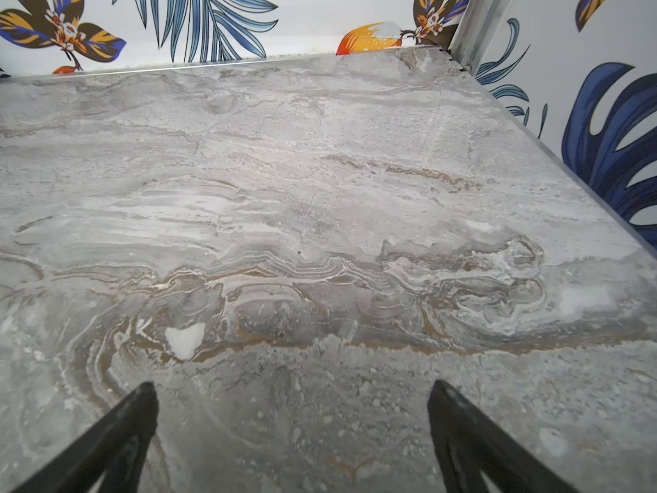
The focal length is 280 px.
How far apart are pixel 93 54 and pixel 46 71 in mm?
68

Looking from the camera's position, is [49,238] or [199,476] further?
[49,238]

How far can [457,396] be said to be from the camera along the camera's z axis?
0.089 m

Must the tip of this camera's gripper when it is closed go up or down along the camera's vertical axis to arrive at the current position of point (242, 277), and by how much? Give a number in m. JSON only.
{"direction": "up", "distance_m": 0.031}

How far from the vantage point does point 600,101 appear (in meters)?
0.287

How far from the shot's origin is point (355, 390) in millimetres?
138

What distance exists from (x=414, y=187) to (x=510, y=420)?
0.476 ft

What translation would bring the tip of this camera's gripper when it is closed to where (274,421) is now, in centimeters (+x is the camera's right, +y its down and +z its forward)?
(-1.4, 2.6, 3.1)

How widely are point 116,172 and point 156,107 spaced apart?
0.304 ft

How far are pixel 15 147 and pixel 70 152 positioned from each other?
53 millimetres

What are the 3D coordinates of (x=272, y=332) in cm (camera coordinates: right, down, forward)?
(-3.2, 4.4, 14.9)

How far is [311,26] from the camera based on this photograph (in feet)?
1.163

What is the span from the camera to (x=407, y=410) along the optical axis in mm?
136

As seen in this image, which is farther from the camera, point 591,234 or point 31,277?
point 591,234

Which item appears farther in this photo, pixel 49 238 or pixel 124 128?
pixel 124 128

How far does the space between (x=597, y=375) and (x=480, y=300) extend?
5.7 centimetres

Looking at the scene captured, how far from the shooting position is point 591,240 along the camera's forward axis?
8.17 inches

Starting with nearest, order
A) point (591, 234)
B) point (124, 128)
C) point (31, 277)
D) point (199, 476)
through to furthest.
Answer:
point (199, 476) < point (31, 277) < point (591, 234) < point (124, 128)

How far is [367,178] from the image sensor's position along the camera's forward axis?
8.85 inches

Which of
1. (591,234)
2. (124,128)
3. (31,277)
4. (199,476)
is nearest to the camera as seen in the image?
(199,476)

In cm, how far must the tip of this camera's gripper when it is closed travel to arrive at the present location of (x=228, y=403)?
5.4

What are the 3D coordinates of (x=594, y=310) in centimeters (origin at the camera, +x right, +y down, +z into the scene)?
(14.9, 3.4, 17.7)

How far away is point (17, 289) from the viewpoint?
14.5 centimetres

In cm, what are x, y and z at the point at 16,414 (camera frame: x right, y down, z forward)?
(-14.7, 7.4, 11.4)

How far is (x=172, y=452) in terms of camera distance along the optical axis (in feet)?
0.378

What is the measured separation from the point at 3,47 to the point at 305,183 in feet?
1.359

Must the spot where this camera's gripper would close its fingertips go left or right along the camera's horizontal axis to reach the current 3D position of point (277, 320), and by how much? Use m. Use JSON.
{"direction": "left", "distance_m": 0.018}
